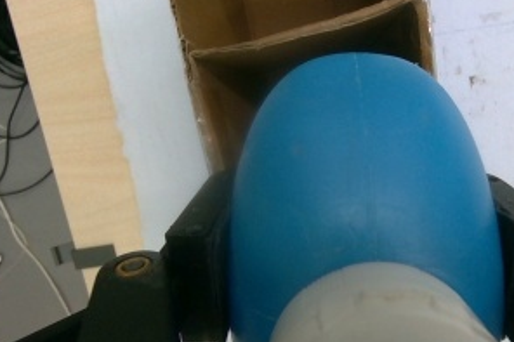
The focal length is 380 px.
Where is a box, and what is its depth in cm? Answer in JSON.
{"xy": [270, 14], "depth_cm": 30.7}
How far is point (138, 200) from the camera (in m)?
0.350
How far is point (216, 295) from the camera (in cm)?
7.6
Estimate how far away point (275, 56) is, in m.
0.189
